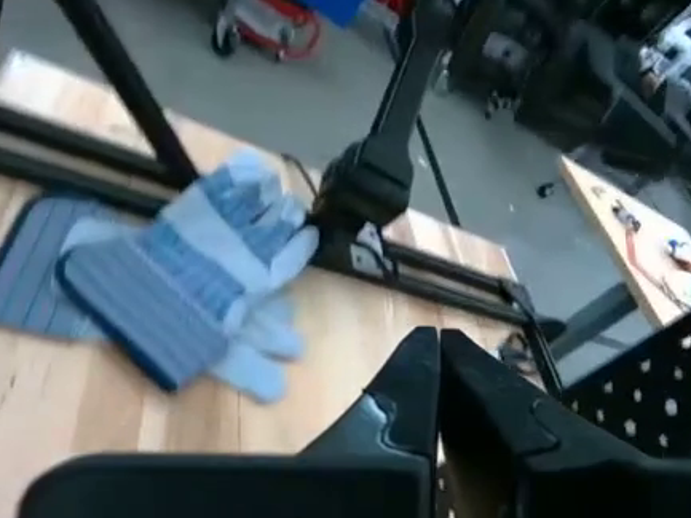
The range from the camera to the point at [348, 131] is 250.4 centimeters.
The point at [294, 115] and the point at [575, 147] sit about 219.9 centimeters from each other.
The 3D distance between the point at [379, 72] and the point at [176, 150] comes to 295.3 centimeters.
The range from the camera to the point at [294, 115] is 234.6 centimeters.
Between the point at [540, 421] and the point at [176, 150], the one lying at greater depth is the point at [176, 150].
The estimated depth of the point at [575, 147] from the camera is 25.6 centimeters.
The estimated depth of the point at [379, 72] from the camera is 320.5 centimeters.
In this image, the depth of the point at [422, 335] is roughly 9.8 centimeters.
